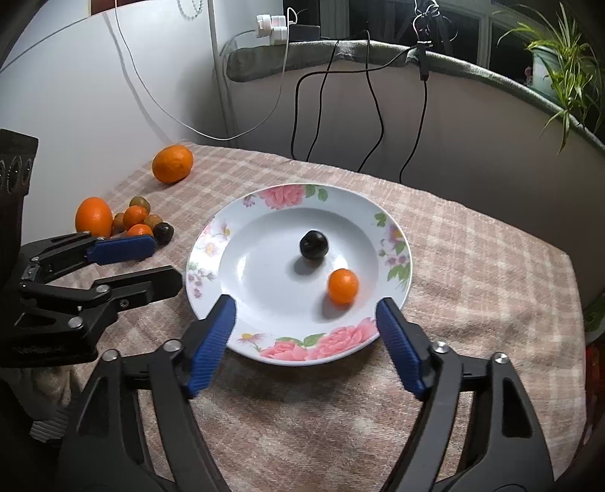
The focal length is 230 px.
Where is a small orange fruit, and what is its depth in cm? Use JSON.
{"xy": [343, 284], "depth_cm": 16.3}
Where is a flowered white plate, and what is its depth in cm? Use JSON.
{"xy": [244, 255], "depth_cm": 20.7}
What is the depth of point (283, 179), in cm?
31.3
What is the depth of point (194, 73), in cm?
41.5
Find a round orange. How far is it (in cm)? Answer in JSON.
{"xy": [173, 163], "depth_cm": 30.6}
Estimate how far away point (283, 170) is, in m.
0.329
